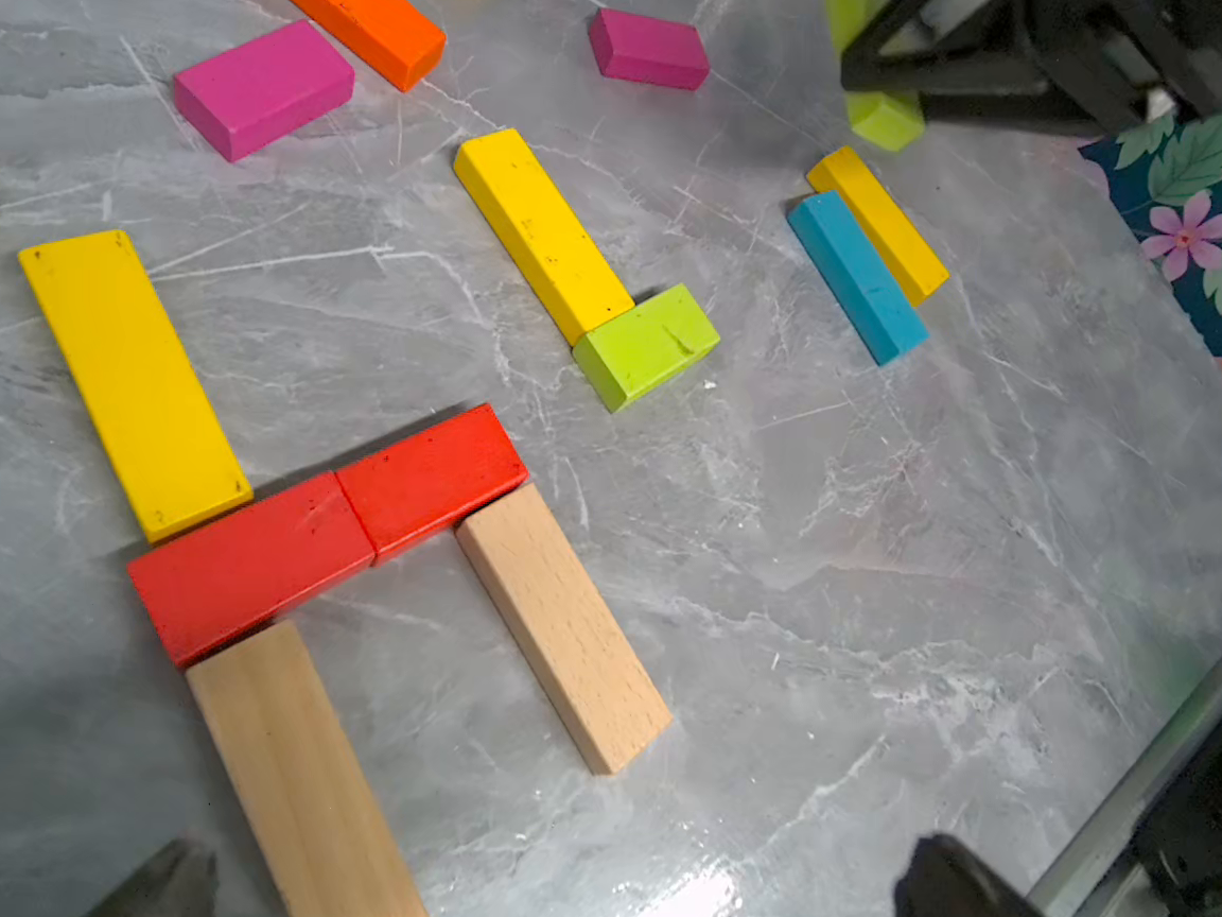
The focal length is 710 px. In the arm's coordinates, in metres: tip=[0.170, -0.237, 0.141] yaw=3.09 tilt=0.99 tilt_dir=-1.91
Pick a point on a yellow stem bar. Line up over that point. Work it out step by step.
Yellow stem bar: pixel (133, 379)
Going straight down, the gripper lands at: (405, 859)
Error right in the image ≈ -0.092 m
Error up in the image ≈ 0.117 m
Image right, in the arm's axes = (cos(yaw), sin(yaw)) = (cos(3.09), sin(3.09)) = (-0.999, 0.052)
Image up, in the arm's axes = (-sin(yaw), cos(yaw)) = (-0.052, -0.999)
Move = error right * image right + error up * image up = -0.092 * (-0.999, 0.052) + 0.117 * (-0.052, -0.999) = (0.086, -0.122) m
Target = tip + move = (0.170, -0.237) + (0.086, -0.122) = (0.256, -0.359) m
Length of the move = sqrt(0.086^2 + (-0.122)^2) = 0.149 m
Lined up before the move (within 0.02 m)? 0.149 >= 0.02, so no
